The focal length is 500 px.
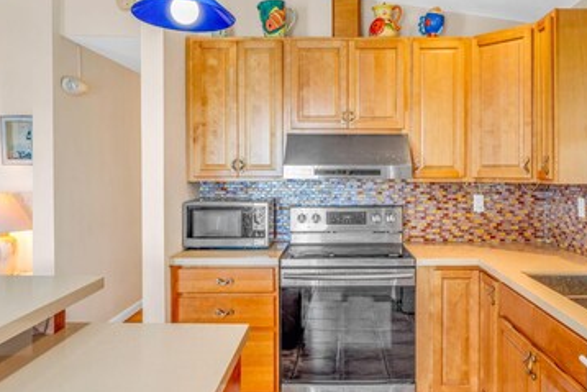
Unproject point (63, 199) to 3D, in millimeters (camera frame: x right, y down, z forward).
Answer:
(-1502, 3, 3497)

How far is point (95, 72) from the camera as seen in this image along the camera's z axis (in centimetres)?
394

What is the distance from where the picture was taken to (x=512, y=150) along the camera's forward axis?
2.75 m

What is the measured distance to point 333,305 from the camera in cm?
280

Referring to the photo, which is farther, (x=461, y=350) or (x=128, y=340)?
(x=461, y=350)

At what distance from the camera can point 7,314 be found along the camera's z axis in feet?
4.75

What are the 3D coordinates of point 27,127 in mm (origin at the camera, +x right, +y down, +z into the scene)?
(-1932, -524, 3853)

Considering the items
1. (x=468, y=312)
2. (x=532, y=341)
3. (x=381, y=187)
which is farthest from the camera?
(x=381, y=187)

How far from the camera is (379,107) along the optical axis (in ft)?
9.84

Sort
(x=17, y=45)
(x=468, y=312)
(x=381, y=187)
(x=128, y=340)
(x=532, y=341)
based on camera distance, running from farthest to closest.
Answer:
(x=17, y=45) > (x=381, y=187) > (x=468, y=312) > (x=532, y=341) > (x=128, y=340)

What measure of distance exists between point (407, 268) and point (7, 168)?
9.87 ft

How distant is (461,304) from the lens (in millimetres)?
2744

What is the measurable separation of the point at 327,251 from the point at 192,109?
1.20m

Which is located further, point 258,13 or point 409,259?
point 258,13

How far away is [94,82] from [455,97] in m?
2.71

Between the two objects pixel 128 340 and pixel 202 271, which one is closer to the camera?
pixel 128 340

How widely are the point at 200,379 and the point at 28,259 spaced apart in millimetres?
3044

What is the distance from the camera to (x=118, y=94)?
4431 mm

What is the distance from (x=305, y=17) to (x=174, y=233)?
64.0 inches

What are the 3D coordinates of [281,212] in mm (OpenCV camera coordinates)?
(-67, 98, 3331)

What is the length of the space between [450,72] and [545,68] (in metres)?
0.59

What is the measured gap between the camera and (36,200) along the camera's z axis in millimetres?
3371

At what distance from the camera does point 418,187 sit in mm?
3259
